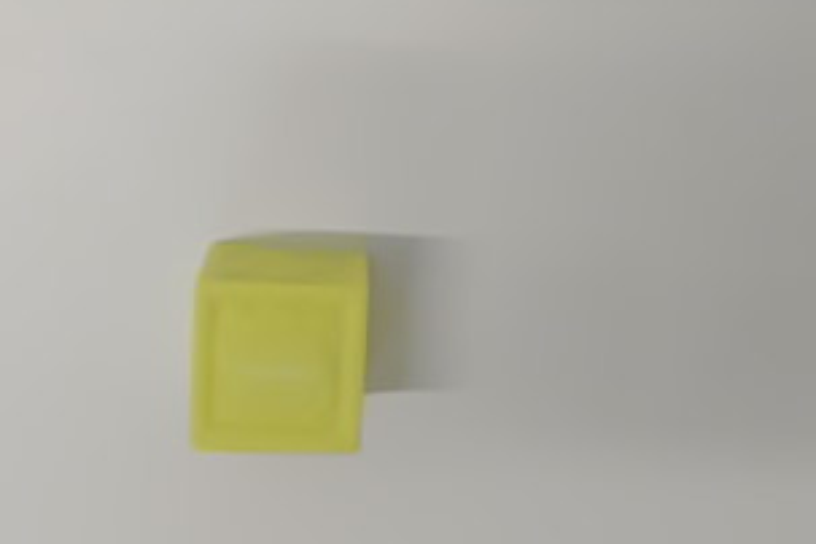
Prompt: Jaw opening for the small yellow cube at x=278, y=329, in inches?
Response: 2.1 in

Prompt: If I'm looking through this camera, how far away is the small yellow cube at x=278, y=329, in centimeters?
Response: 42.2 cm

